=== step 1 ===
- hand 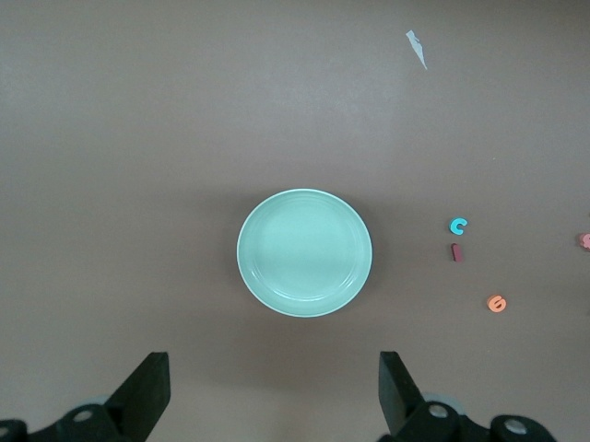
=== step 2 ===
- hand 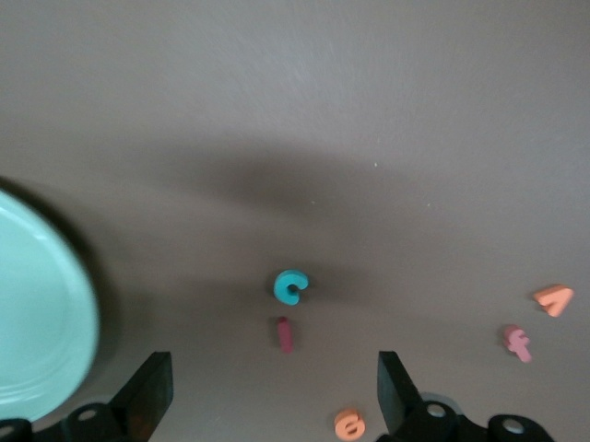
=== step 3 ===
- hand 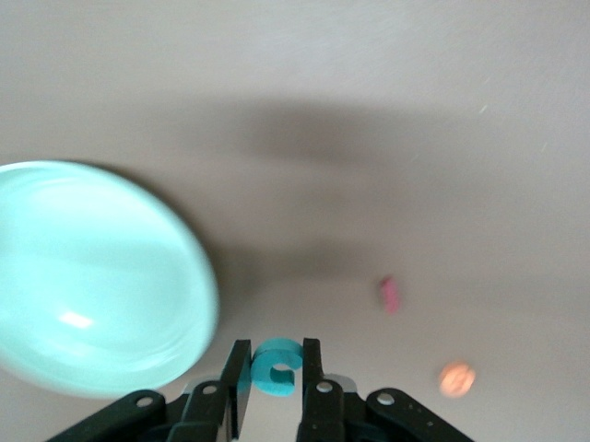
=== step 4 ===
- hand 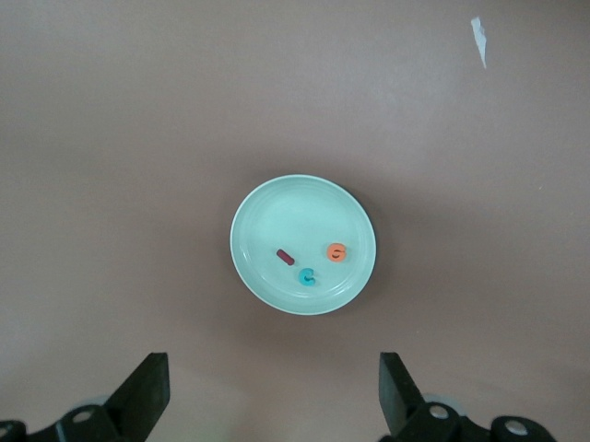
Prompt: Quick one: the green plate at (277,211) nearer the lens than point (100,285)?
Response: yes

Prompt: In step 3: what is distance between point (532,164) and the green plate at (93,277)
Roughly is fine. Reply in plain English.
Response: Measured point to point, point (532,164) and the green plate at (93,277) are 13 in apart.

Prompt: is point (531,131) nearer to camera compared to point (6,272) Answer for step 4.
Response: yes

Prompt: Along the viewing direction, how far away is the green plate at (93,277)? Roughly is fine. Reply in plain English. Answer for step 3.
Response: The range from the camera to the green plate at (93,277) is 11 in.

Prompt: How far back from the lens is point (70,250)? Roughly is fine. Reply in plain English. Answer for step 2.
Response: Measured from the camera, point (70,250) is 9 in away.

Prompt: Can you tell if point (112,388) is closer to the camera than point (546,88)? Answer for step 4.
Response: no

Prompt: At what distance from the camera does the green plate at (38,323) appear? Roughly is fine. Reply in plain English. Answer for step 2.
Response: The depth of the green plate at (38,323) is 10 in.

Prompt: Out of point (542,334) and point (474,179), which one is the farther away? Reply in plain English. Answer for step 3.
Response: Looking at point (542,334) and point (474,179), the one further back is point (542,334).

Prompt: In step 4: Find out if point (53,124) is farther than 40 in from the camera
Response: no

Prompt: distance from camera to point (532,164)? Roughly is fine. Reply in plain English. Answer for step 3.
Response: The distance between the lens and point (532,164) is 9 in.

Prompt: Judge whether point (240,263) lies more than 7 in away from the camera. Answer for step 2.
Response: yes

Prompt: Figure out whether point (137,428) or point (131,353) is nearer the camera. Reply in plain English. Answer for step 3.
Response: From the camera's viewpoint, the closer of point (131,353) and point (137,428) is point (137,428).

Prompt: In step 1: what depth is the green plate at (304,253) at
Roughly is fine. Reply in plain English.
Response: The green plate at (304,253) is at a depth of 21 in.

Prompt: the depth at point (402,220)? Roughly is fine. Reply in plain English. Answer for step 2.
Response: Point (402,220) has a depth from the camera of 10 in.

